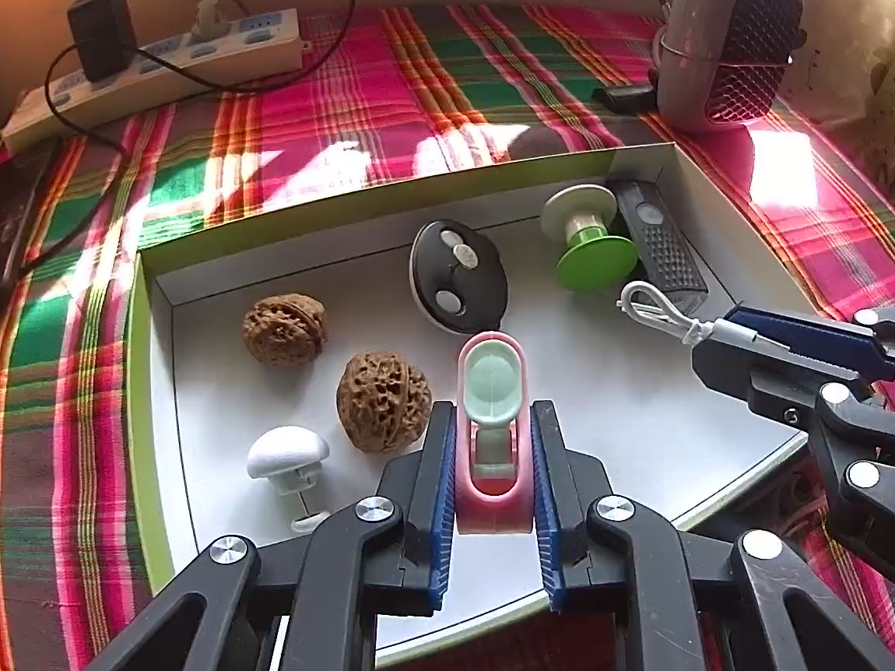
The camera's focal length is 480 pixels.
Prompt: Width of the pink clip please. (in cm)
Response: 1.7 centimetres

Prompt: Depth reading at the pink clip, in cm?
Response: 11.1 centimetres

